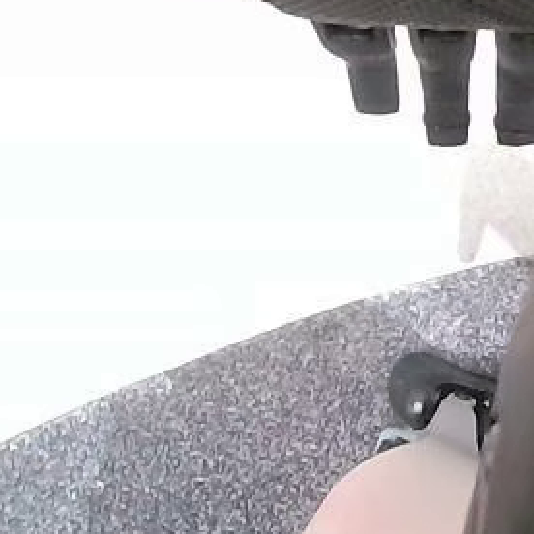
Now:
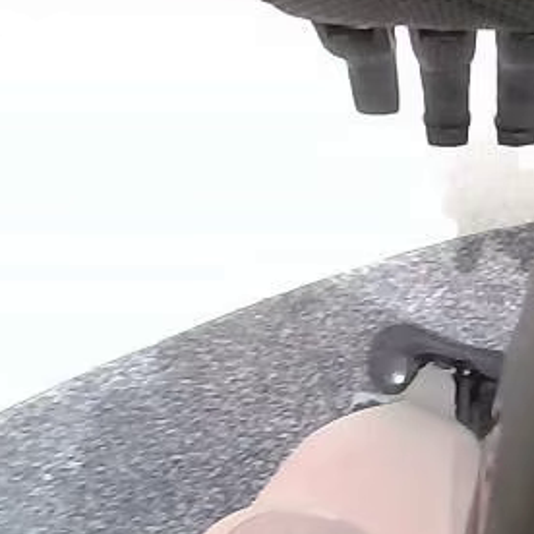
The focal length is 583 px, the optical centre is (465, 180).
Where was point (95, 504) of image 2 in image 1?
[120, 523]
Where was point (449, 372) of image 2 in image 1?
[470, 403]
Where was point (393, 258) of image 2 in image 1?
[414, 285]
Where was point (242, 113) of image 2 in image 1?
[269, 138]
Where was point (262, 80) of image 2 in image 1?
[288, 105]
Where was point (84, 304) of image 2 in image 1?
[110, 325]
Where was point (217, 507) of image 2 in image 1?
[238, 530]
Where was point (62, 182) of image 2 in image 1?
[91, 204]
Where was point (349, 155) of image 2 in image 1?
[373, 182]
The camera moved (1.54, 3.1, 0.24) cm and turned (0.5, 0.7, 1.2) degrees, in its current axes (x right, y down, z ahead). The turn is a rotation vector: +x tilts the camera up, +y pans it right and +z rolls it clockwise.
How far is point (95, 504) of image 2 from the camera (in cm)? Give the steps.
Match in image 1: (120, 523)
Lens distortion: small
With the camera's turn undone = (120, 523) rotated by (-0.5, -0.7, -1.2) degrees = (116, 540)
Disparity in y = 540 - 504 = 36 px
Pixels from centre = 540 - 180 = 360 px
Depth = (focal length * move down - pixels from centre * move ahead) / disparity = (583 * 3.1 - 360 * 0.24) / 36 = (1807.3 - 86.4) / 36 = 1720.9 / 36 = 47.8 cm
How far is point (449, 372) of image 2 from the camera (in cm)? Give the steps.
Match in image 1: (470, 403)
Lens distortion: small
With the camera's turn undone = (470, 403) rotated by (-0.5, -0.7, -1.2) degrees = (468, 409)
Disparity in y = 409 - 372 = 37 px
Pixels from centre = 409 - 180 = 229 px
Depth = (focal length * move down - pixels from centre * move ahead) / disparity = (583 * 3.1 - 229 * 0.24) / 37 = (1807.3 - 54.96) / 37 = 1752.34 / 37 = 47.4 cm
